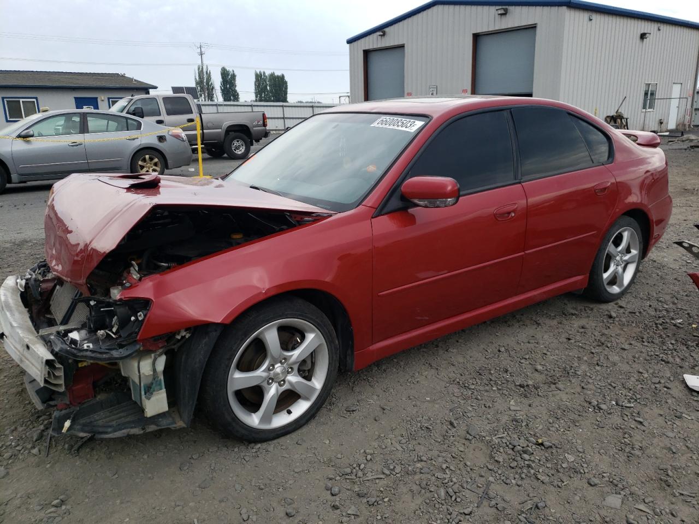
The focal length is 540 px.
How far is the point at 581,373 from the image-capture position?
11.0 feet

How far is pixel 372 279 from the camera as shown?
2.88m

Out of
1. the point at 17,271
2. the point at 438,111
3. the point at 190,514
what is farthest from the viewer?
the point at 17,271

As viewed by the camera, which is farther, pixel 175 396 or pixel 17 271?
pixel 17 271

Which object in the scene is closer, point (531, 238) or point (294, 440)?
point (294, 440)

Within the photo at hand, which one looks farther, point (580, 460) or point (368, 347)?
point (368, 347)

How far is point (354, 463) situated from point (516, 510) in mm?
753

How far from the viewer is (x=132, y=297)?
2.34 metres

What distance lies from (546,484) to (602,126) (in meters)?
2.84

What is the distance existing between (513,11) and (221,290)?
793 inches

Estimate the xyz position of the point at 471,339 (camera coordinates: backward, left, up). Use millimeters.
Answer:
(-3822, -866, -551)

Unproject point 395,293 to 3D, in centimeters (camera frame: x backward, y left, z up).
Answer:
(-299, -26, -18)

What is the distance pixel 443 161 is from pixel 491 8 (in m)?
19.3

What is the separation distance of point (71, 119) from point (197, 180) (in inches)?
346

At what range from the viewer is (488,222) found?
10.8 feet

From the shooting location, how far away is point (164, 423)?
2461mm

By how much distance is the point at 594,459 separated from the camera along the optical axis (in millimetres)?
2555

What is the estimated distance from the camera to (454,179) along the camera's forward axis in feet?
10.1

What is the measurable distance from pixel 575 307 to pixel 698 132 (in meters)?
26.6

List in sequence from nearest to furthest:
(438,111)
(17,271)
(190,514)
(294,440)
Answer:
(190,514), (294,440), (438,111), (17,271)

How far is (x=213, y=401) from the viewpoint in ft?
8.20

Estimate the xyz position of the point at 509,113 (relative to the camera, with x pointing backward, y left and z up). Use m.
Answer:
(-3.56, -1.06, 0.99)

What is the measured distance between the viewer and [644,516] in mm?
2217
